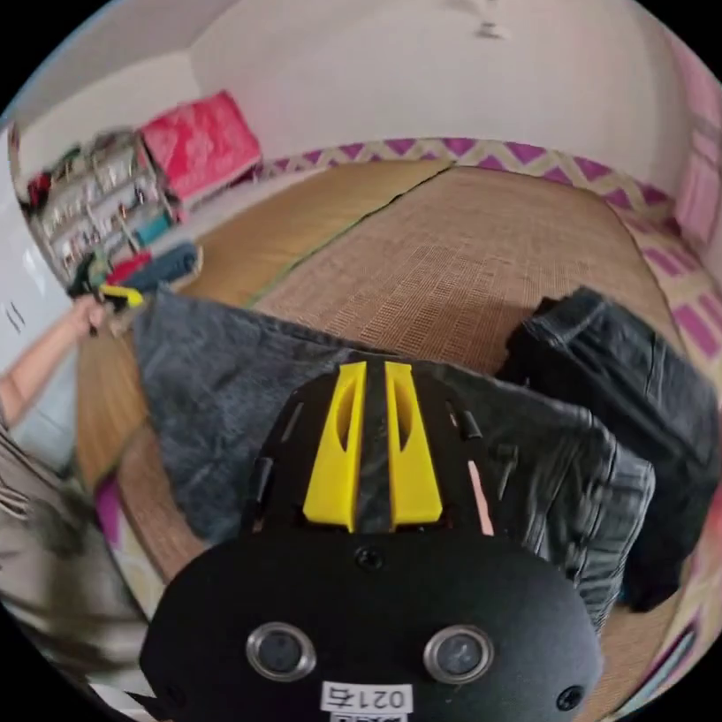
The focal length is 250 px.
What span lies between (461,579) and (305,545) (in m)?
0.04

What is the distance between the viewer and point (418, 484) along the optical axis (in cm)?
6.5

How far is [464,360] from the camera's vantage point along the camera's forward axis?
14.67 inches

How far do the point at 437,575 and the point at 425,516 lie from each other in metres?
0.02

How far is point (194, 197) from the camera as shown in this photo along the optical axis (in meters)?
1.90

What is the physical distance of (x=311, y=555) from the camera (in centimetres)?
4.5

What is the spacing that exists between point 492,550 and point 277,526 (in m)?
0.05

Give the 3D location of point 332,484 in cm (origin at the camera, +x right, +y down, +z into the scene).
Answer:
(-0.8, 3.5, 6.6)

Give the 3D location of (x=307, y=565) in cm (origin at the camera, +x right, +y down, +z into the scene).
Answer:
(-1.2, 4.4, 4.3)

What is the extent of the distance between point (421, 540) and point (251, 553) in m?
0.04

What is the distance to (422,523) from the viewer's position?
0.06 meters

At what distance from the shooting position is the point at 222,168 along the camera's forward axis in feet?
6.32

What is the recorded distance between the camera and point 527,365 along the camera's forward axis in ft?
0.96

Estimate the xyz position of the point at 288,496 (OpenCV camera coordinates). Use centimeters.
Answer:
(-2.1, 3.8, 6.3)

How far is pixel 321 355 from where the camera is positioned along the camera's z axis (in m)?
0.43

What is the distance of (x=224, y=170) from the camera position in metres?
1.95
